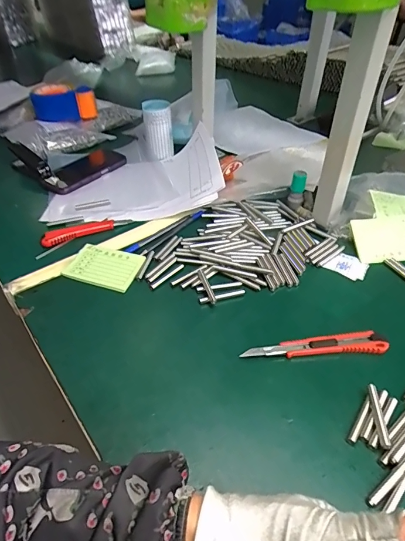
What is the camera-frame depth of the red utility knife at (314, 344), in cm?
39.7
